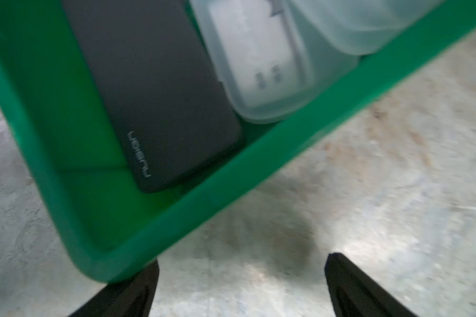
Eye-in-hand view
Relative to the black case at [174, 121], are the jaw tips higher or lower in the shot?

The jaw tips are lower in the shot.

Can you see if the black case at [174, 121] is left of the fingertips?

Yep.

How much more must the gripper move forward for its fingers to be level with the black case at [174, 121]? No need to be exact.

The black case at [174, 121]: 0.04 m.

